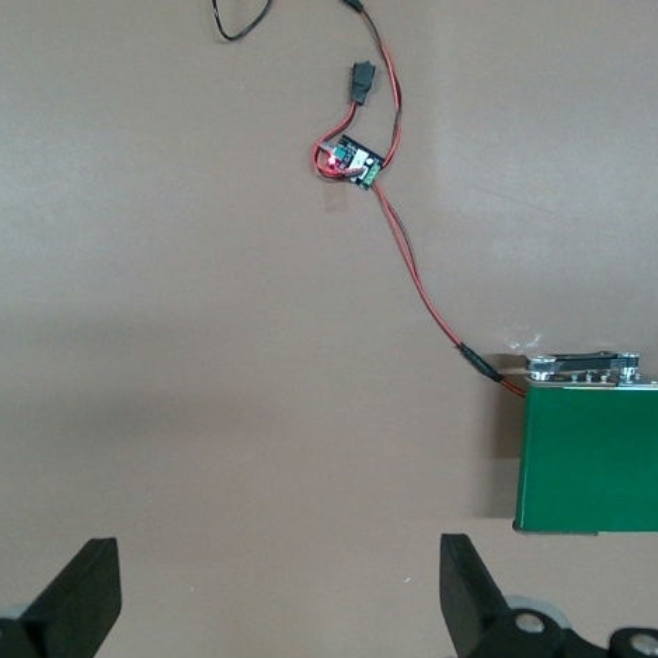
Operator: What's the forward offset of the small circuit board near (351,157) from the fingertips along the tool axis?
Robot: Roughly 393 millimeters ahead of the tips.
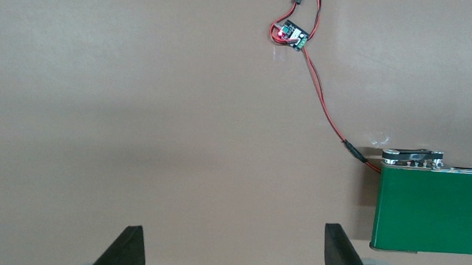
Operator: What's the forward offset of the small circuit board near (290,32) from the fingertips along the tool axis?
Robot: Roughly 395 millimeters ahead of the tips.
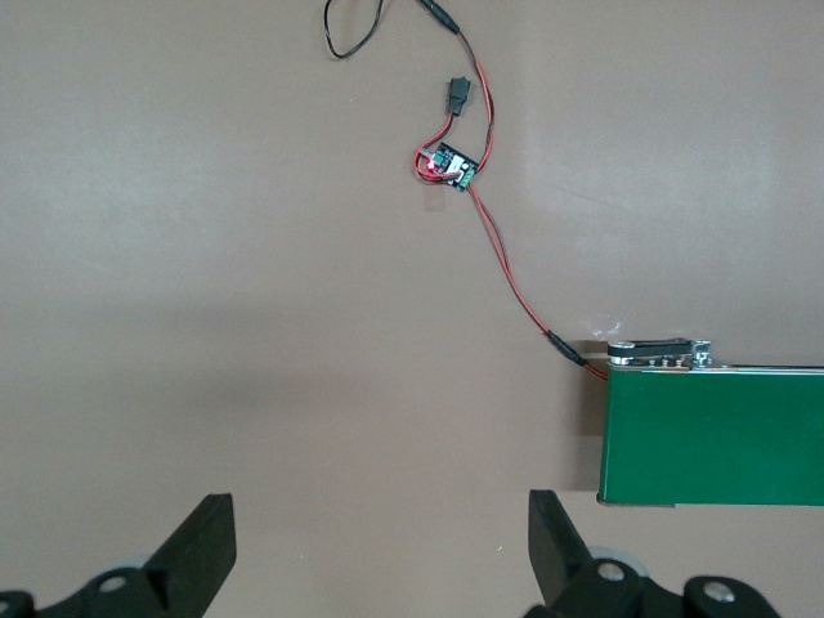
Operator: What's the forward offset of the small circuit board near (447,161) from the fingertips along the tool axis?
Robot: Roughly 402 millimeters ahead of the tips.
